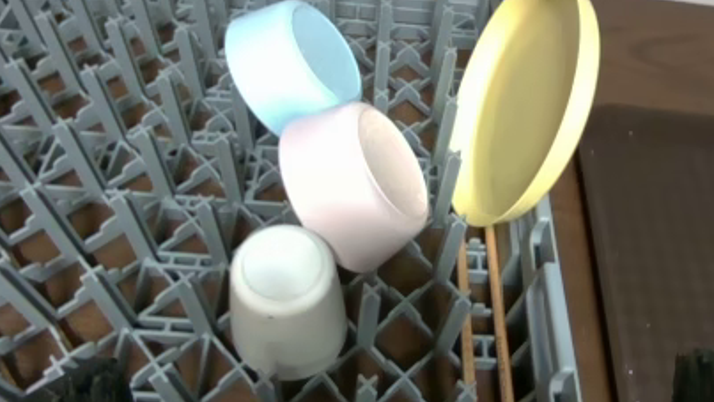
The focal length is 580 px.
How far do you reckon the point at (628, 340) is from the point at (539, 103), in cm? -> roughly 19.0cm
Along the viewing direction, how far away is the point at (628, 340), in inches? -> 16.5in or so.
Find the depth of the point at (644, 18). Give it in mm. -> Close to 638mm.
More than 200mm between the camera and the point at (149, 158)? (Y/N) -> Y
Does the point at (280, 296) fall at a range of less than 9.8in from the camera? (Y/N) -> N
